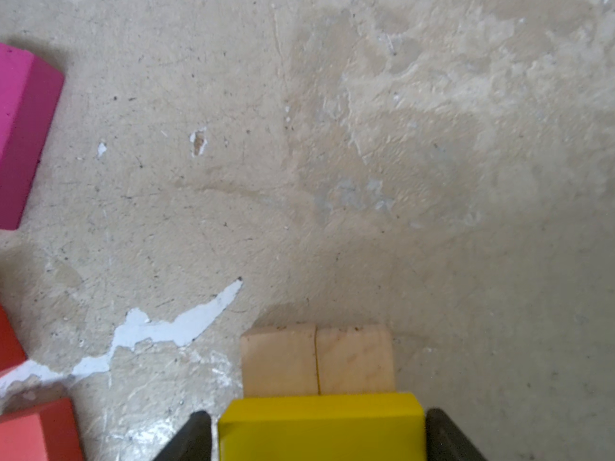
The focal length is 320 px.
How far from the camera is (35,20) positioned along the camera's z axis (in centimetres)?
13.5

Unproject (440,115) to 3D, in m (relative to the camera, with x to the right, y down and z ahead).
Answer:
(0.050, -0.040, 0.122)

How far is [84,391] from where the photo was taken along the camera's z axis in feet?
0.394

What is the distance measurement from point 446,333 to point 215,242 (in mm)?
91

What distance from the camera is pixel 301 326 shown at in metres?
0.108

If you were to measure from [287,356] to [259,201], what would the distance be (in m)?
0.054

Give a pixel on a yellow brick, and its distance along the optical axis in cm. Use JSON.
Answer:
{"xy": [323, 458], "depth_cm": 8.1}

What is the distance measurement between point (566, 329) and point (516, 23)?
0.109 m

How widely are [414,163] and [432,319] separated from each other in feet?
0.178

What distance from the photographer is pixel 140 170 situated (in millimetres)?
127

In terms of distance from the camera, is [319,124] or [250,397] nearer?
[250,397]

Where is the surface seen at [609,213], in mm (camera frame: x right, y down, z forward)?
(111, -6, 115)

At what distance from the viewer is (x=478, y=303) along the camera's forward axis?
114mm

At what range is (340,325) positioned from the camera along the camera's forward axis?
4.59 inches

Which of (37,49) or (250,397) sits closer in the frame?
(250,397)

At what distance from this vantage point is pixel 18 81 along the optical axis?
0.118 m

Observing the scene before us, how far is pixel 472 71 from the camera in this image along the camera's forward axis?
0.403 feet

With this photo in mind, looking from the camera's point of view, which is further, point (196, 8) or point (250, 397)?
point (196, 8)
